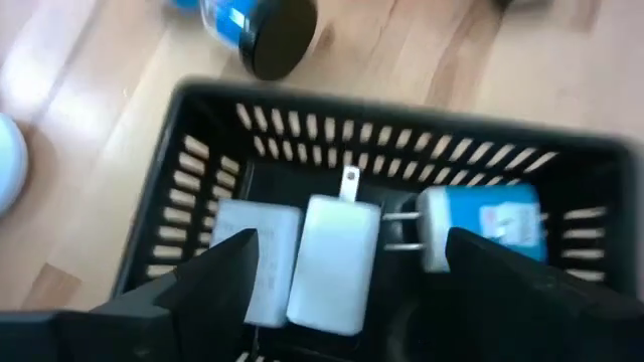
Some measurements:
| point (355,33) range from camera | 7in |
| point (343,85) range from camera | 7in |
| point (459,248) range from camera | 4in |
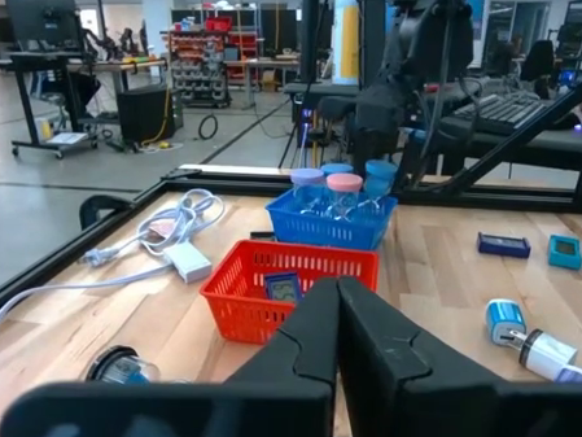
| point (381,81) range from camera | 19in |
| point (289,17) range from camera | 187in |
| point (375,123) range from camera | 18in |
